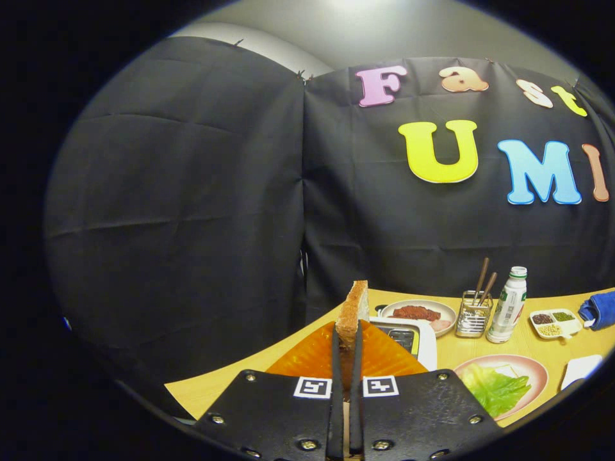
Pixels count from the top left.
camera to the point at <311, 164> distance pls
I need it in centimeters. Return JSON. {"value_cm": 98}
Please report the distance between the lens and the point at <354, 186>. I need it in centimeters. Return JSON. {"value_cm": 86}
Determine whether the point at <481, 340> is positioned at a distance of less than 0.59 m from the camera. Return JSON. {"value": true}
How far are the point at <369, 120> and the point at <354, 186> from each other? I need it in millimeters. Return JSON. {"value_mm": 375}
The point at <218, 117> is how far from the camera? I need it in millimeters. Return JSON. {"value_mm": 645}
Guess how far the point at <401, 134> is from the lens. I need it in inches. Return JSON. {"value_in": 29}
